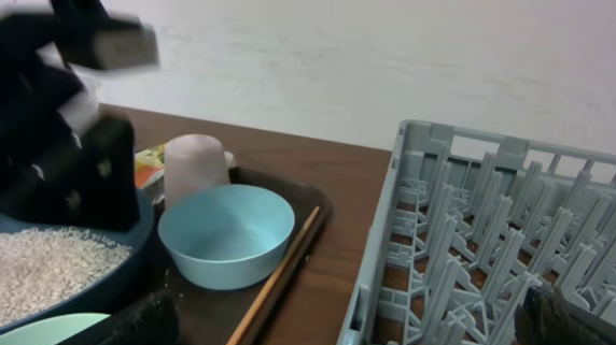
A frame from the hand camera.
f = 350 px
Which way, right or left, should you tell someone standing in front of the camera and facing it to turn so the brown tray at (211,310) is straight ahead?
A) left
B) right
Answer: B)
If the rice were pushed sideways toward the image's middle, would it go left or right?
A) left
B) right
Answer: B)
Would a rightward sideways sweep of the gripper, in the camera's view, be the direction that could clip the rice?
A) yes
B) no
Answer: B)
